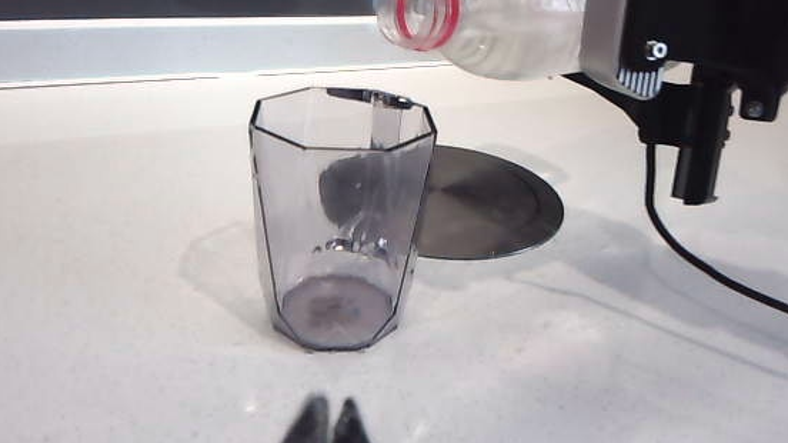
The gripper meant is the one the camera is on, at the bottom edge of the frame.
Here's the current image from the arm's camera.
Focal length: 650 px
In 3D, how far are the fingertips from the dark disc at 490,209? It measures 341mm.
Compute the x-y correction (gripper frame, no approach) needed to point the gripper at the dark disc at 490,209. It's 69mm right and 156mm down in the gripper's frame.
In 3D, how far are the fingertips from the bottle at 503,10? It measures 215mm.
